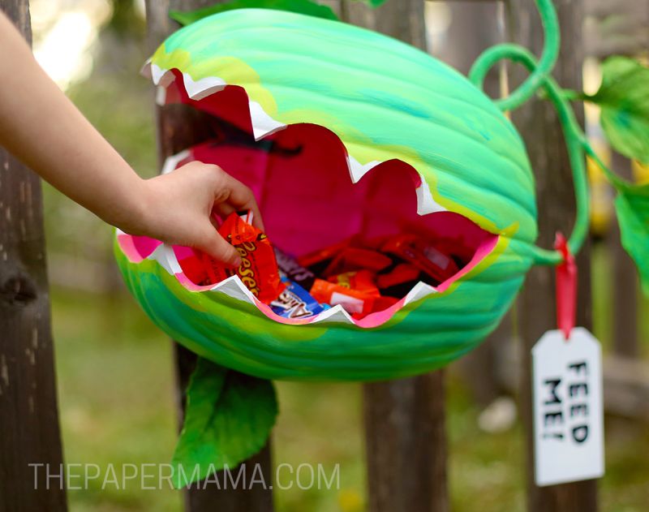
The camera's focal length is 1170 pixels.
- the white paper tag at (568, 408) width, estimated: 2.3 in
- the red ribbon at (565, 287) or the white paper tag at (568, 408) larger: The white paper tag
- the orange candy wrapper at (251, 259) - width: 2.0 in
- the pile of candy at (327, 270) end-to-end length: 8.3 in
